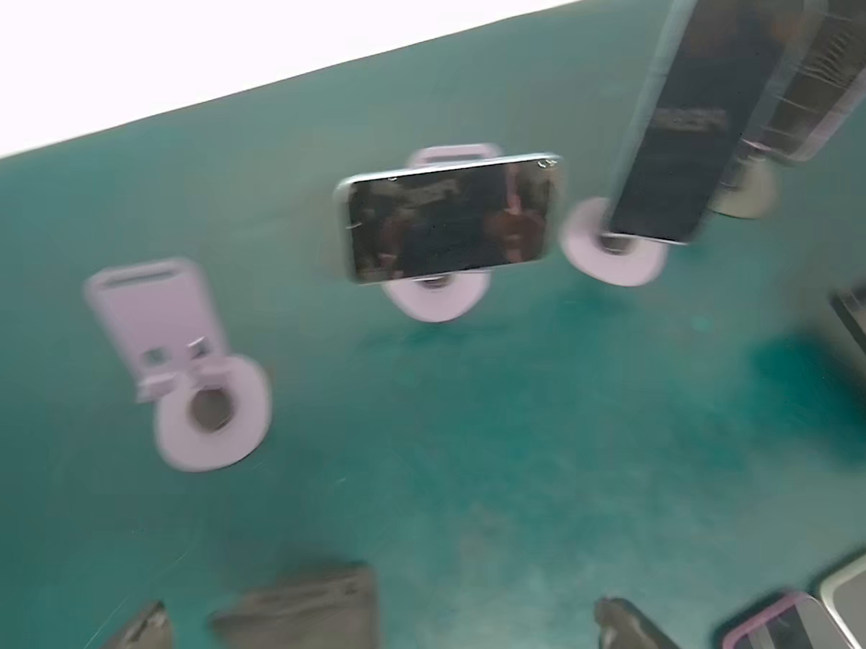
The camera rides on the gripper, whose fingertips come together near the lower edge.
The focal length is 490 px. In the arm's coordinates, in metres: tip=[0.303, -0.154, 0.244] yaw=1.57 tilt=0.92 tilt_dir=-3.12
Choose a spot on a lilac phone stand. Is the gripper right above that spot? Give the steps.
Lilac phone stand: at (201, 429)
Spot straight below the gripper: (388, 615)
Gap right in the picture: about -0.137 m
Gap up in the picture: about 0.116 m
Picture right, in the arm's axes = (cos(yaw), sin(yaw)) = (cos(1.57), sin(1.57)) = (0.001, 1.000)
Picture up, in the arm's axes = (-sin(yaw), cos(yaw)) = (-1.000, 0.001)
Move = gap right * picture right + gap up * picture up = -0.137 * (0.001, 1.000) + 0.116 * (-1.000, 0.001) = (-0.116, -0.137) m
Goal = tip + move = (0.303, -0.154) + (-0.116, -0.137) = (0.187, -0.291) m
Distance to move = sqrt((-0.116)^2 + (-0.137)^2) = 0.180 m
Lined up (within 0.02 m)? 0.180 >= 0.02, so no
